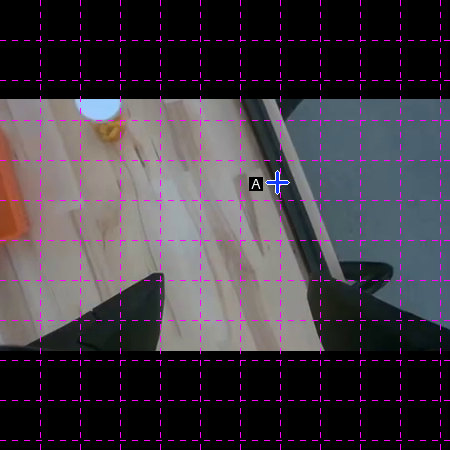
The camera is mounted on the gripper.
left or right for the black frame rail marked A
right
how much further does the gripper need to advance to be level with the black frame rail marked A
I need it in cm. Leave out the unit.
28.8
